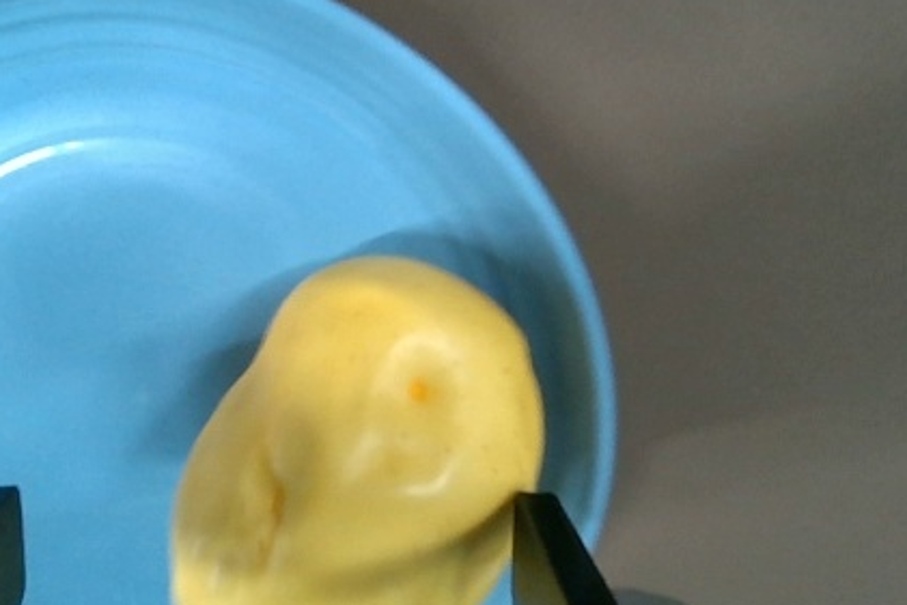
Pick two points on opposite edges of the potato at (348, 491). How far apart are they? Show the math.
True size ≈ 6.2 cm
Edge pixels: (216, 407), (494, 584)
Apparent size = √((494 - 216)² + (584 - 407)²) = 330 px
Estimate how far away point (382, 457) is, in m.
0.141
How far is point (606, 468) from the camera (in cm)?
16.3
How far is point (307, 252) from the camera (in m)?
0.175
